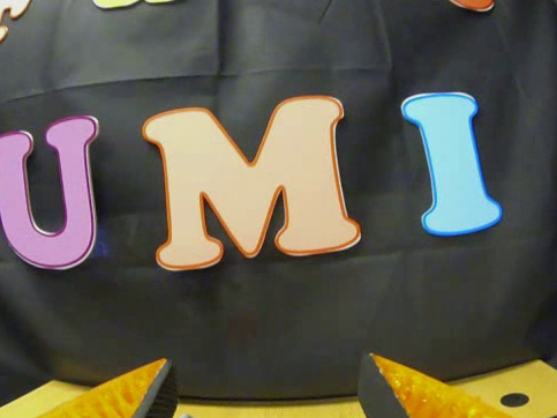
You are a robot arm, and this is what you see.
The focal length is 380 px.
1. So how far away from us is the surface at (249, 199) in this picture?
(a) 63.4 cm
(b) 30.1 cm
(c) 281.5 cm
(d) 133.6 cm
(a)
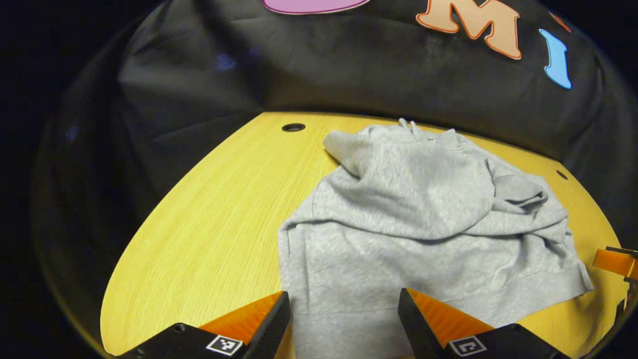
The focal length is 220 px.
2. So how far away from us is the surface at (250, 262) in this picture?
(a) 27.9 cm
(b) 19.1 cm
(b)
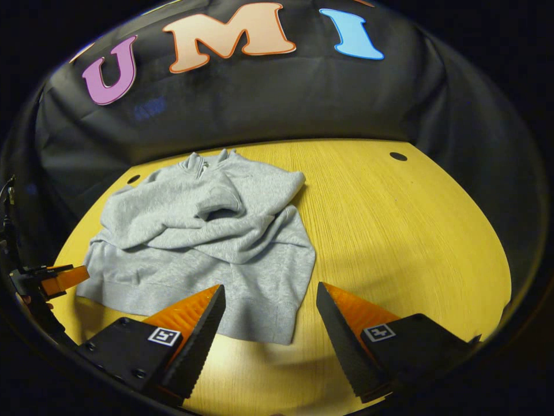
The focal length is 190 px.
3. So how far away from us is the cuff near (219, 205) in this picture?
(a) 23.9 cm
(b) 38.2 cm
(a)
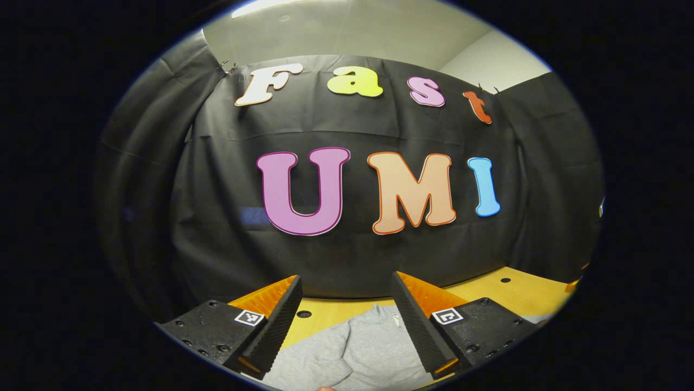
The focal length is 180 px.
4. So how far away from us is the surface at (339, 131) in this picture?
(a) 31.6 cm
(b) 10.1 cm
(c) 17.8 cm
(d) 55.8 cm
(d)
